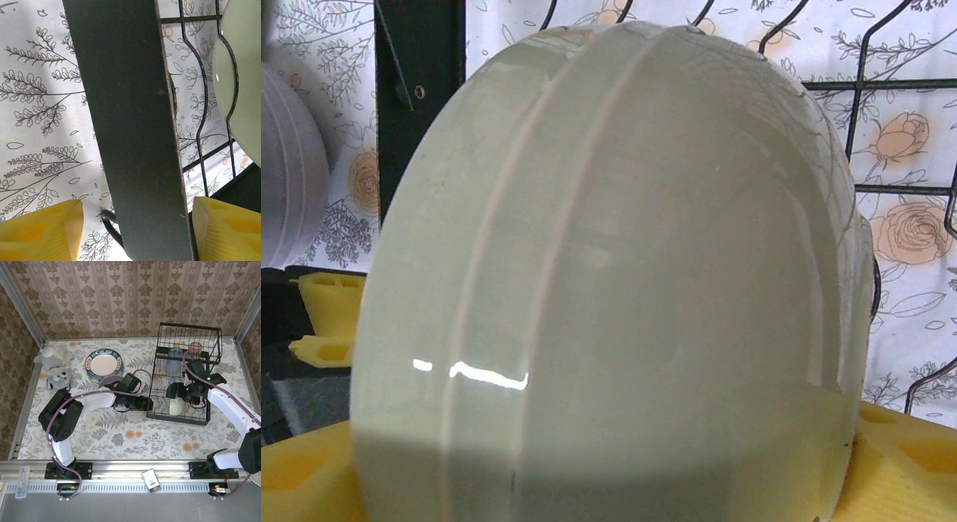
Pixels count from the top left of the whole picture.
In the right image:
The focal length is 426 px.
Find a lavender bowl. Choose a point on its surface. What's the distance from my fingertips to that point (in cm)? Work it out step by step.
Where the fingertips would meet: at (617, 422), depth ≈ 9.3 cm
Lavender bowl: at (281, 162), depth ≈ 22.5 cm
Ahead = object depth - fingertip depth = 22.5 - 9.3 = 13.2 cm
Right of the fingertips ≈ -17.9 cm
Down from the fingertips ≈ -8.8 cm
Straight-line distance = sqrt(ahead^2 + right^2 + down^2) = sqrt(13.2^2 + (-17.9)^2 + (-8.8)^2) = 23.9 cm
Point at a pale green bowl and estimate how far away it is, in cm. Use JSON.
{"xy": [620, 271], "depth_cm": 5.5}
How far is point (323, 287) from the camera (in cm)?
20.2
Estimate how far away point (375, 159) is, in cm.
26.7
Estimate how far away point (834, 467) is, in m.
0.069
